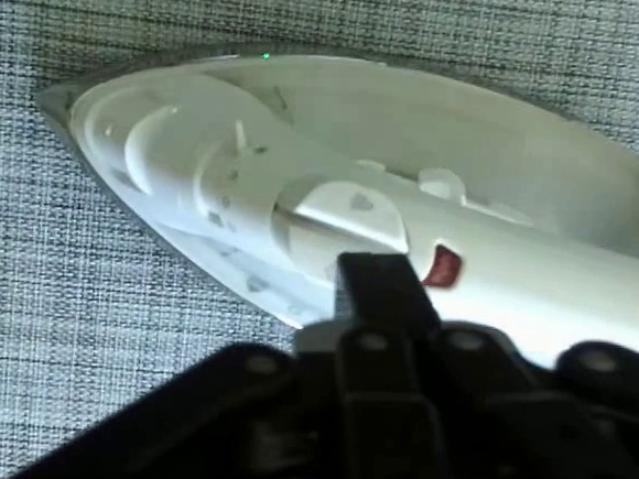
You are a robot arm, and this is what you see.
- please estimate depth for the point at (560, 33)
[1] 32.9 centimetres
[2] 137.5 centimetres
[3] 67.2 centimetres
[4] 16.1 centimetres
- 1
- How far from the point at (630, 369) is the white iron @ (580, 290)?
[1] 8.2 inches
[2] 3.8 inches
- 2
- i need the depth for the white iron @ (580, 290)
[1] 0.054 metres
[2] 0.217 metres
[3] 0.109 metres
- 2
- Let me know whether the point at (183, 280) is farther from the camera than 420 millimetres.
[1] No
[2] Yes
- 1
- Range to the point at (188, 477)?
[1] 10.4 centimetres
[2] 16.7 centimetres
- 1
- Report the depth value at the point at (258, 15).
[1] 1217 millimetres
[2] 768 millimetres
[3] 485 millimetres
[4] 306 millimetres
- 4
